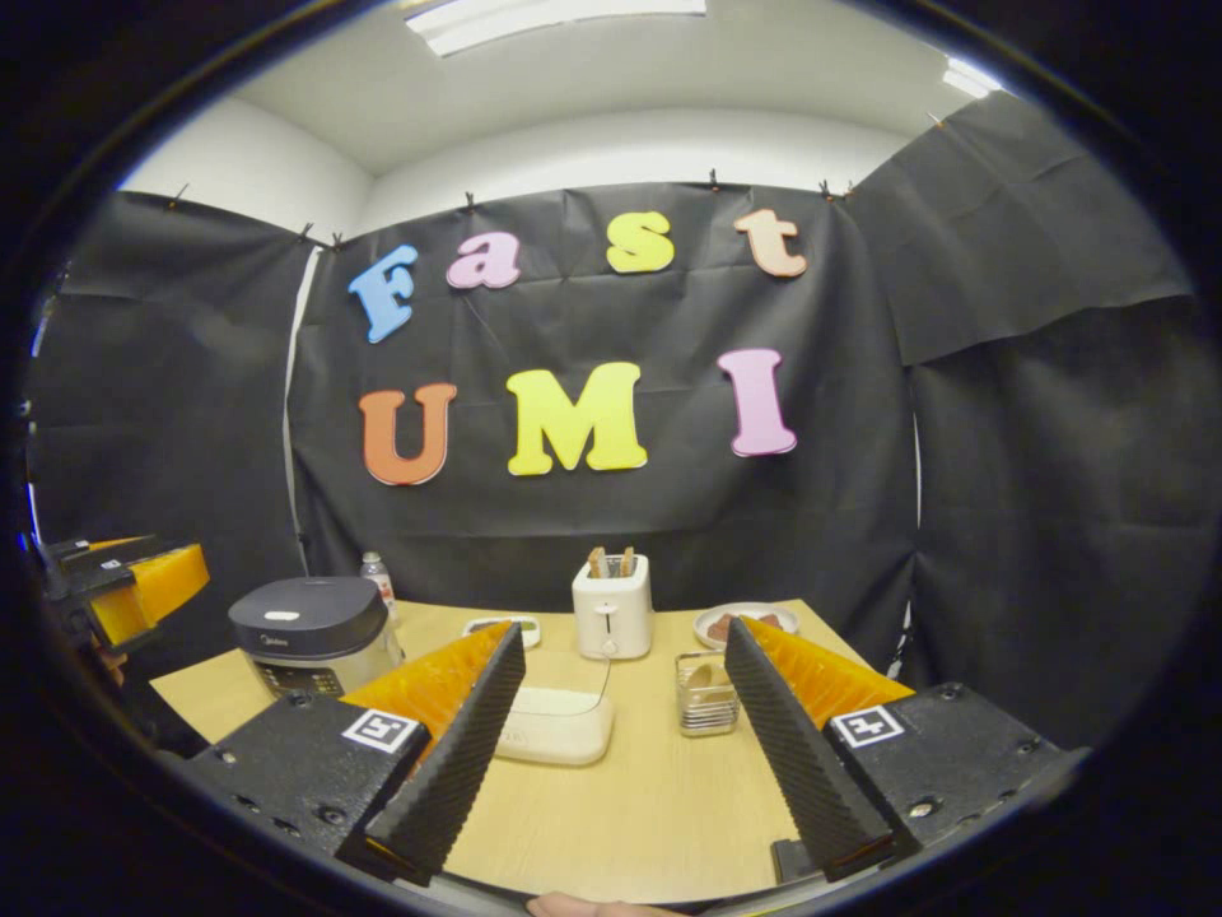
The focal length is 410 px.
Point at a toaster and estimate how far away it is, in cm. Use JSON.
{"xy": [612, 608], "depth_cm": 63.4}
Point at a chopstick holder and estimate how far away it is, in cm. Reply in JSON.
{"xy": [707, 694], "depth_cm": 38.9}
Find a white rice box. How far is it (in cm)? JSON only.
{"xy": [558, 726], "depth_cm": 34.9}
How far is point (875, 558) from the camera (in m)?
0.898
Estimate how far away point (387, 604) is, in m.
0.715
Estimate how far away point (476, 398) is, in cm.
102.9
